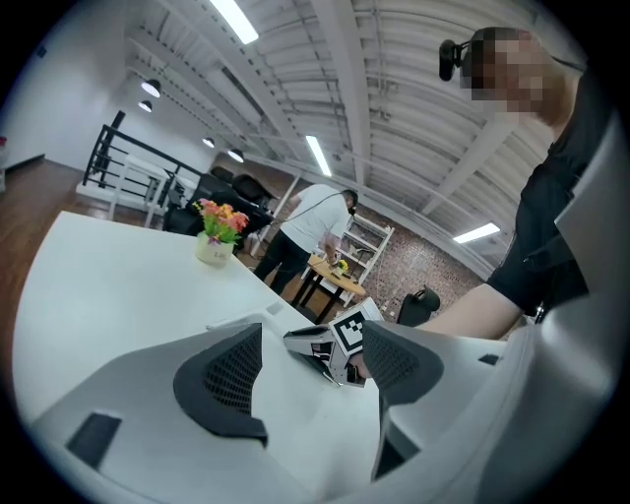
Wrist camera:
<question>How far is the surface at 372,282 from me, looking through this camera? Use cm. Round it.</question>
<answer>About 333 cm.</answer>
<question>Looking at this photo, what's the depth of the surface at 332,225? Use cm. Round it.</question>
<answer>The camera is 128 cm from the surface at 332,225.</answer>
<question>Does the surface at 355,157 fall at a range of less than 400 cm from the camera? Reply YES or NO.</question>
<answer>YES</answer>
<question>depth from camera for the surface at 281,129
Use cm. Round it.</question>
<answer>Looks like 264 cm.</answer>
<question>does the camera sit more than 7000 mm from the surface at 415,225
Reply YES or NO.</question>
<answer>NO</answer>
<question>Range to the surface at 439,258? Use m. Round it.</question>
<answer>Maybe 2.98 m.</answer>
